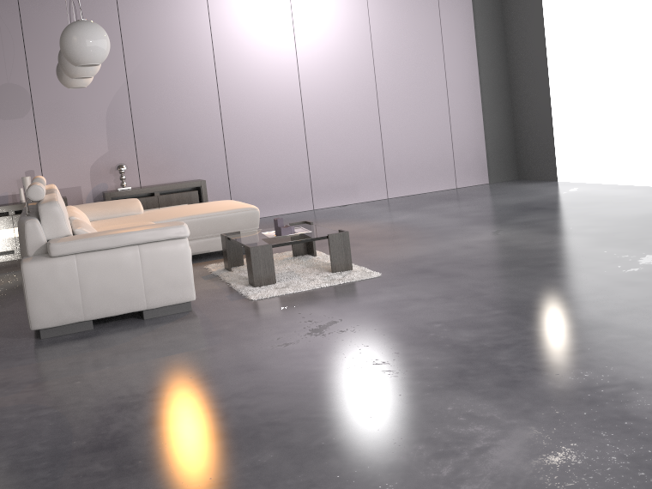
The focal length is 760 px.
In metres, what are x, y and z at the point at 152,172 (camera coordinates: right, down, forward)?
(-1.96, -0.81, 8.58)

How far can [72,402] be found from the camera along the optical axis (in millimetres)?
3233

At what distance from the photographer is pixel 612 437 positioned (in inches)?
91.6

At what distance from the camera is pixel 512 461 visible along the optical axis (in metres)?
2.25

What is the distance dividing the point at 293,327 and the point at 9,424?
1.44 meters

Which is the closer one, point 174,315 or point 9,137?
point 174,315

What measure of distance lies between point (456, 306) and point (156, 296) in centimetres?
175

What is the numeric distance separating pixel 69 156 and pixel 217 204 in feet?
7.67

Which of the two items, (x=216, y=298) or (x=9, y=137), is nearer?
(x=216, y=298)

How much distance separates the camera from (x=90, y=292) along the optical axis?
4395 mm

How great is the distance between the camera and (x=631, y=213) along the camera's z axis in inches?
251

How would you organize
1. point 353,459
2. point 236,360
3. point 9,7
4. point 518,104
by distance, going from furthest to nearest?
1. point 518,104
2. point 9,7
3. point 236,360
4. point 353,459

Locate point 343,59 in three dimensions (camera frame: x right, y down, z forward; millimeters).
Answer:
(215, -2273, 9198)

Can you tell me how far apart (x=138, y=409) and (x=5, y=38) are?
619 cm

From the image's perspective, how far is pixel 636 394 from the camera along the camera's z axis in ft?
8.60

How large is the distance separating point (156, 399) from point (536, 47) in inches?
304

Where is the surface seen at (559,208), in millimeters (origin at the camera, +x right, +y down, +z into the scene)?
(2202, -335, 7097)

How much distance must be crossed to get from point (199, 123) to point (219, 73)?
0.62 meters

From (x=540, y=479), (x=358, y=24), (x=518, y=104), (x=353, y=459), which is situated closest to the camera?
(x=540, y=479)

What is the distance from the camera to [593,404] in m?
2.58

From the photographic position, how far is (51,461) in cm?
266

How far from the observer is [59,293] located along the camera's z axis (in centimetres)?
434

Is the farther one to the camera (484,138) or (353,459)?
(484,138)
